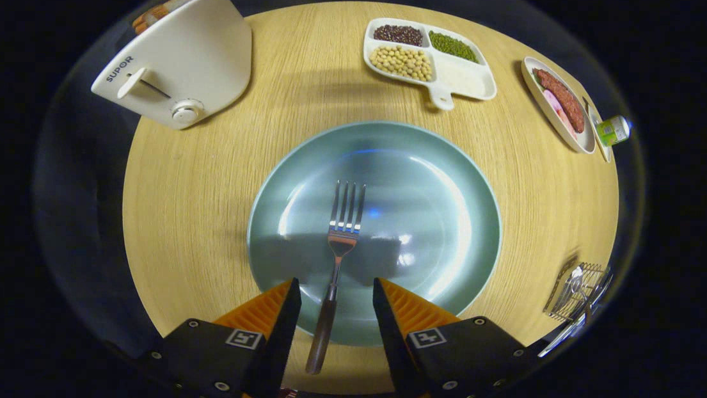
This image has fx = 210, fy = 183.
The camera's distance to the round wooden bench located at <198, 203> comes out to 7 inches.
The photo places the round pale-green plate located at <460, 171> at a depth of 6 inches.
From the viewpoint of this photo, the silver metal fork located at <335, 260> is 6 inches away.
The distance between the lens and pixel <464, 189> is 6 inches.
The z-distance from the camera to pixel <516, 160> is 7 inches.
